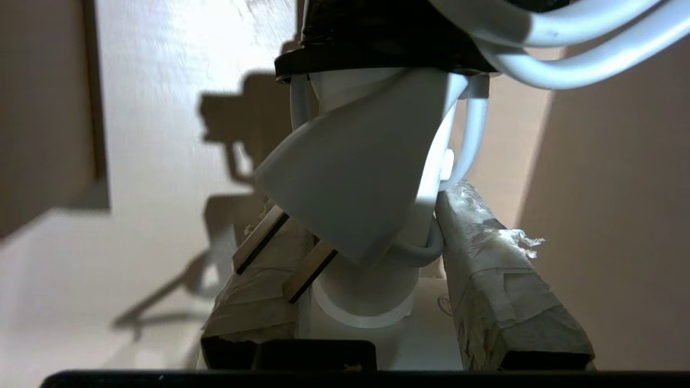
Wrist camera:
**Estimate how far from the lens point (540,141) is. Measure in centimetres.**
Roughly 17.6 centimetres.

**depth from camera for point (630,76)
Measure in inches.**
The camera is 5.5 inches from point (630,76).

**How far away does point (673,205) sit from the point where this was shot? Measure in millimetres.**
About 126 millimetres from the camera.

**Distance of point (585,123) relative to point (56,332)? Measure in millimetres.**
Just about 272 millimetres.

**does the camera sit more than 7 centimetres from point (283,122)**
yes

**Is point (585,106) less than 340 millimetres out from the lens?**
yes

